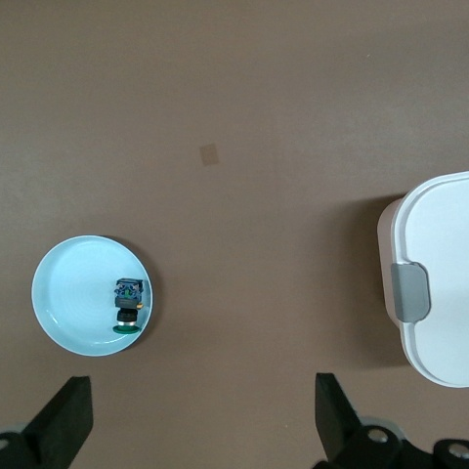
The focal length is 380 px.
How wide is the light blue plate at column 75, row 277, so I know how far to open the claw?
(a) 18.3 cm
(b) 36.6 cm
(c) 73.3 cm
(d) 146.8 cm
a
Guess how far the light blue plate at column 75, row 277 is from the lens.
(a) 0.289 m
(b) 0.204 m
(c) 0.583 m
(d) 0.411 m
c
